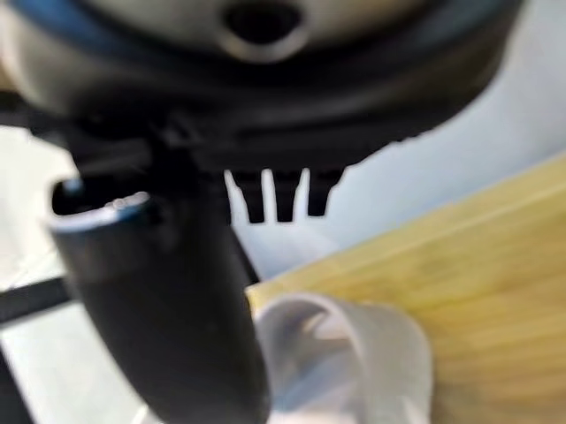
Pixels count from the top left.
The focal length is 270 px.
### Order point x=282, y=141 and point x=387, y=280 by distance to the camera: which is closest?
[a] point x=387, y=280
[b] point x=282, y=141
[b]

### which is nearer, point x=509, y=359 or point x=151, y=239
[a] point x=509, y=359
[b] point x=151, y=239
[b]

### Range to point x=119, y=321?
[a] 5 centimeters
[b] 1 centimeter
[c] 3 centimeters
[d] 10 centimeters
[a]

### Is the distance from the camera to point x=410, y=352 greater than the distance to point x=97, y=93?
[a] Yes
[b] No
[a]

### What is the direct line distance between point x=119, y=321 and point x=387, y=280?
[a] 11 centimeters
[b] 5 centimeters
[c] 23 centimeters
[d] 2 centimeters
[c]

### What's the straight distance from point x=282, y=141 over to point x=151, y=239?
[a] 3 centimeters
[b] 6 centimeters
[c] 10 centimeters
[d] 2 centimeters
[a]

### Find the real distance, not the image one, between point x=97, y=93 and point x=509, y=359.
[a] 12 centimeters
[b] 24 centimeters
[b]

